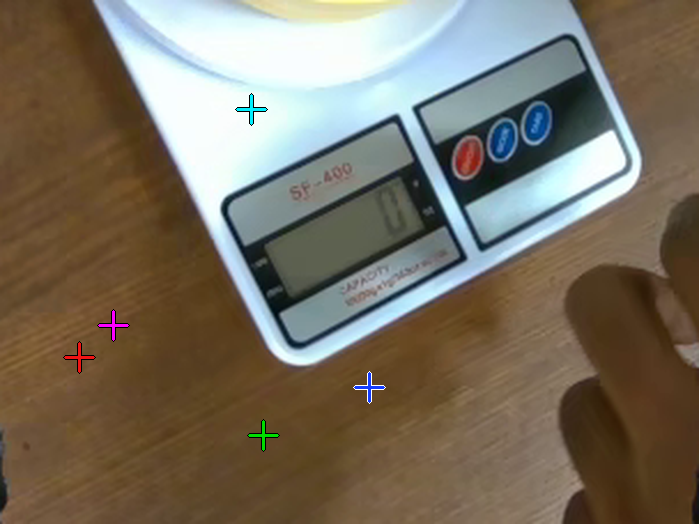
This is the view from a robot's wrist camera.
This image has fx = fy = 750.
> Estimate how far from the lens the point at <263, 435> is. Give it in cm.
26.1 centimetres.
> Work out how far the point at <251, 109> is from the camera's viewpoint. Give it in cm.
24.5 centimetres.
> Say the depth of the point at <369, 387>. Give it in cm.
26.8 centimetres.
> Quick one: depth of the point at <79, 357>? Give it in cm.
25.5 centimetres.
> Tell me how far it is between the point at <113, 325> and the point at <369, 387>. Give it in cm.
9.1 centimetres.
